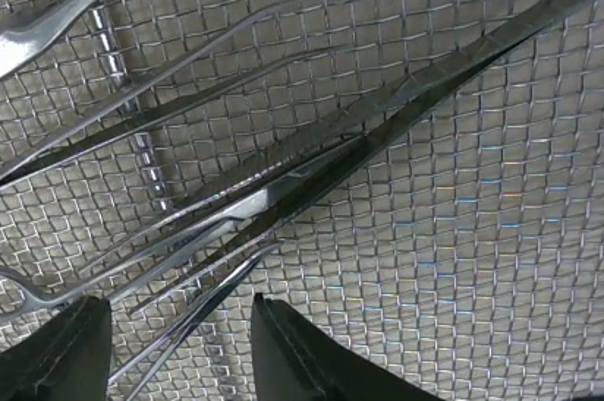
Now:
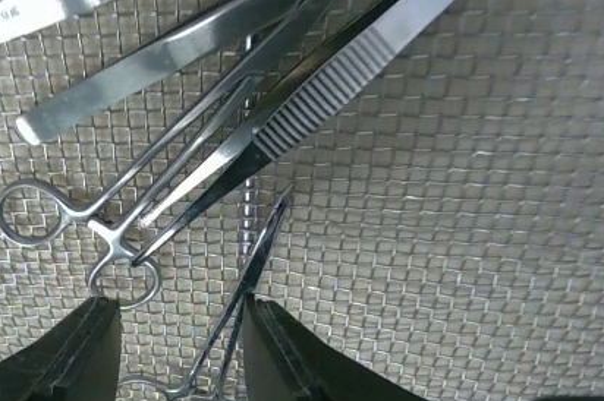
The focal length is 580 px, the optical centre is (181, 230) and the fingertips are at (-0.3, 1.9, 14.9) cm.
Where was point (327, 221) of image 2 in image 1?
[300, 251]
